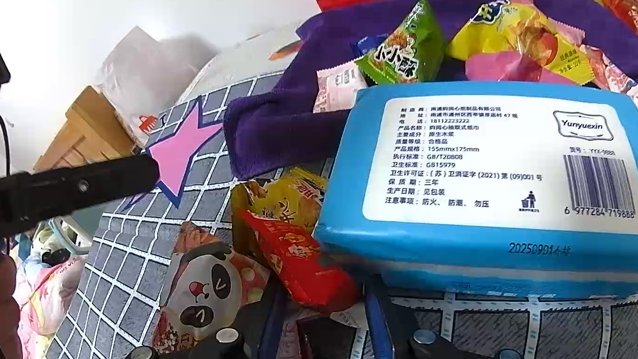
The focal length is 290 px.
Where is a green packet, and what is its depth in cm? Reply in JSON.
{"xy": [410, 56], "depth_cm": 17.6}
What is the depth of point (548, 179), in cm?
7.8
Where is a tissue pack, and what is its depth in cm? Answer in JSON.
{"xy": [509, 190], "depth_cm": 8.4}
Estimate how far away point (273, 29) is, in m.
0.448
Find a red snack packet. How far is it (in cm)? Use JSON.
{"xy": [319, 285], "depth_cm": 10.3}
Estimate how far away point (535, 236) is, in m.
0.074
